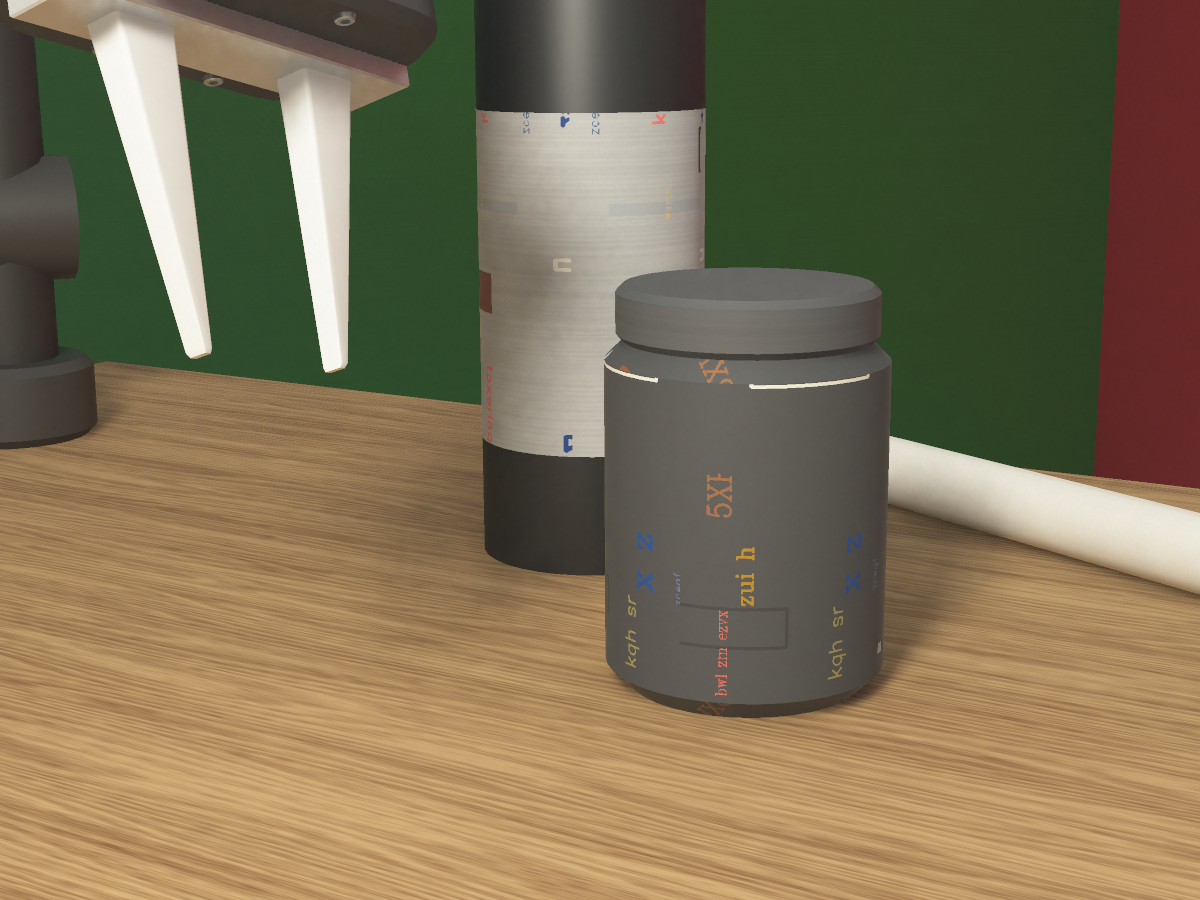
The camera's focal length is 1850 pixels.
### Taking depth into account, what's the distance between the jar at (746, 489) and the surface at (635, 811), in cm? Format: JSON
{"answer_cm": 8.7}

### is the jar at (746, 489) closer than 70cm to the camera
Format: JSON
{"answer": true}

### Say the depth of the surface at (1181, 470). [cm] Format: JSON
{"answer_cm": 366.5}

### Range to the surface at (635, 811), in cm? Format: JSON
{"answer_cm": 42.5}

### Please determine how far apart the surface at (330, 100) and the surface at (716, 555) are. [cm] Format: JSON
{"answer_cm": 14.7}

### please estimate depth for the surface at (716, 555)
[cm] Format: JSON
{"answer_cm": 46.8}

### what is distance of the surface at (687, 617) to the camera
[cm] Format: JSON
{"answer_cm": 47.4}

